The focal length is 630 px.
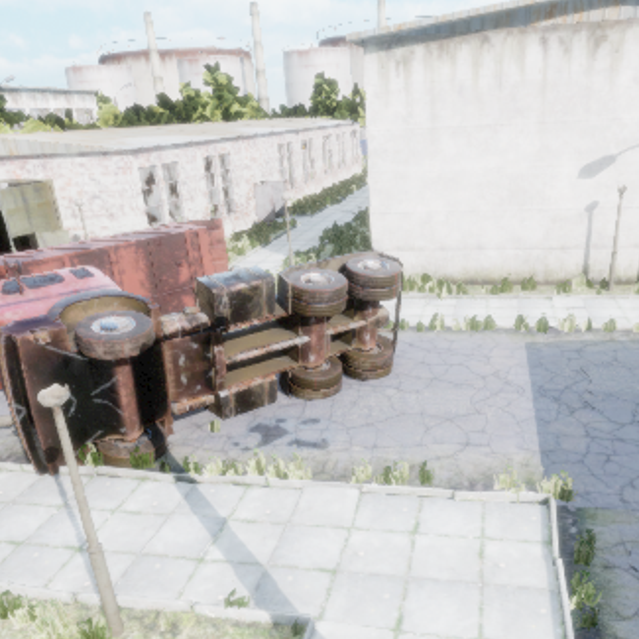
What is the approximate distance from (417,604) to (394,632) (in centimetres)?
56

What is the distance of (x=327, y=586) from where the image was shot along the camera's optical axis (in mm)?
8175

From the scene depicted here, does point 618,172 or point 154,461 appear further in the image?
point 618,172

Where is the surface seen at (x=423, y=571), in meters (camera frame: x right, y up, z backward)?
(1.46, -3.51, -8.30)

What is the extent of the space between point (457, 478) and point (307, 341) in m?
4.88

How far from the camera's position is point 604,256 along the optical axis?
69.6 feet

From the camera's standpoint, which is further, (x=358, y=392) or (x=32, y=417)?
(x=358, y=392)

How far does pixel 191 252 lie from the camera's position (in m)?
18.1

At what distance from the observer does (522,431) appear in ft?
39.1

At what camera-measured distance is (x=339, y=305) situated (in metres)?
13.3

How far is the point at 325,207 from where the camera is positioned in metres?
44.1

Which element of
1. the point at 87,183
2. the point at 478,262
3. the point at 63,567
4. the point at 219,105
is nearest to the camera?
the point at 63,567

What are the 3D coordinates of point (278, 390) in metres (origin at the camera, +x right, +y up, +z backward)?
(-0.93, -1.73, -14.80)

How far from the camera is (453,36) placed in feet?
67.6

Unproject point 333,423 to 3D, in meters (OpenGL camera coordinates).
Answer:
(0.31, -2.21, -12.89)

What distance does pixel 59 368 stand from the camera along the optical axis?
36.5 feet

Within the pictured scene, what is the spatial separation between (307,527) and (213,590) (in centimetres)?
180

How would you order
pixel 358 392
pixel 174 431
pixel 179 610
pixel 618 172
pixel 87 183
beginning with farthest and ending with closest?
pixel 87 183, pixel 618 172, pixel 358 392, pixel 174 431, pixel 179 610

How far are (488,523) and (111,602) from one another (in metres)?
5.42

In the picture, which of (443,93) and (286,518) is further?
(443,93)

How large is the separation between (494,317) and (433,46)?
29.0ft

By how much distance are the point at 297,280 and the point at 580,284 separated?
1224 cm

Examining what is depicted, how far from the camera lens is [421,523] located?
9340 millimetres
